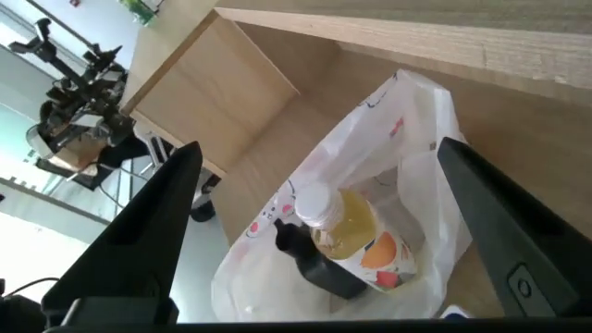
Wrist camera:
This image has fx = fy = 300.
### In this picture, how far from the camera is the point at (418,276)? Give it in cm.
30.3 centimetres

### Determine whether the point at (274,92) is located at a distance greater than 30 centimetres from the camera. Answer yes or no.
Yes

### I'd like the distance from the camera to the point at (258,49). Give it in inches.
25.6 inches

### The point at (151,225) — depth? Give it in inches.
3.2 inches

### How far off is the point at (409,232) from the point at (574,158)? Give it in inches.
7.3 inches

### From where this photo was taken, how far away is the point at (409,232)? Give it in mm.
368 millimetres

